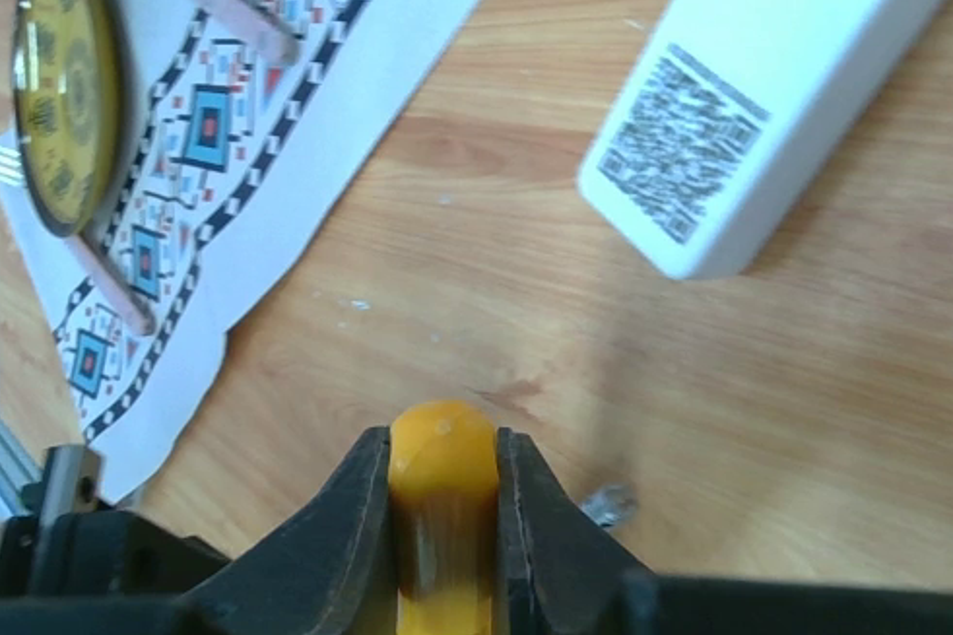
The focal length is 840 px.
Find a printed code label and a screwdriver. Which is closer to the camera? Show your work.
Printed code label: pixel (693, 125), depth ~ 15.0 cm
Screwdriver: pixel (441, 465), depth ~ 11.8 cm
Comparison: 11.8 < 15.0
Answer: screwdriver
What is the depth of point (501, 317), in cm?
22.5
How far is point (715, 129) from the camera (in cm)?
14.7
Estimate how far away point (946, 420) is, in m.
0.143
